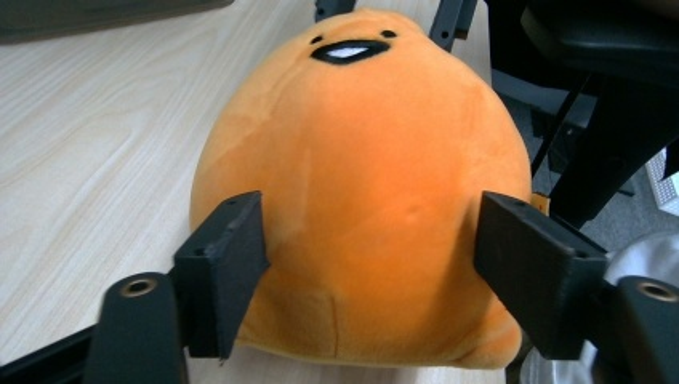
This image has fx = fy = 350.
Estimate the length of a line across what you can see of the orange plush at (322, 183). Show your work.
Real size ≈ 11.4 cm
Edge pixels: (195, 175), (529, 198)
Size in the image = √((529 - 195)² + (198 - 175)²) = 335 px
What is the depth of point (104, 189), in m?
0.18
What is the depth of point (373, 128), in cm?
8.9
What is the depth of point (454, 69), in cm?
10.5
